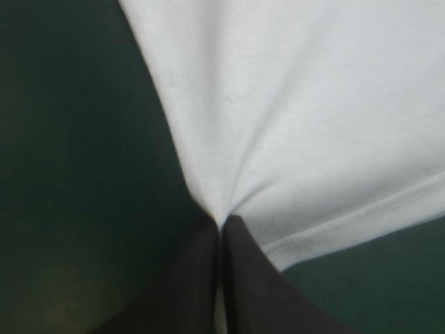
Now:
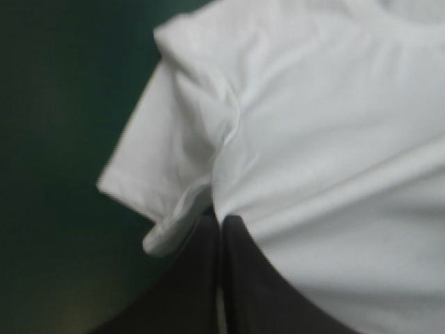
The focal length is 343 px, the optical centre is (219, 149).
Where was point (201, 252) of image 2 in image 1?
on the gripper
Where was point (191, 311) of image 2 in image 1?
on the gripper
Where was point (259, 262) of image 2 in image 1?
on the gripper
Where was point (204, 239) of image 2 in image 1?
on the gripper
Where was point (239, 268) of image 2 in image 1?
on the gripper
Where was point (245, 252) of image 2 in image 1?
on the gripper
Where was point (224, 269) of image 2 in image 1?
on the gripper
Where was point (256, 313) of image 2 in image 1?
on the gripper
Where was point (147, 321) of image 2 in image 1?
on the gripper
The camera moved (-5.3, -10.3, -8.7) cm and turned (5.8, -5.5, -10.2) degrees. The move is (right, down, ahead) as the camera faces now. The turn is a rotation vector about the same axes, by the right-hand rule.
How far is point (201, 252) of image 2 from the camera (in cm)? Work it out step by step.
In image 1: it moves with the camera, so can't triangulate
Depth ≈ 9.0 cm
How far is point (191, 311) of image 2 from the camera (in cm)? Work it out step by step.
In image 1: it moves with the camera, so can't triangulate
Depth ≈ 6.5 cm
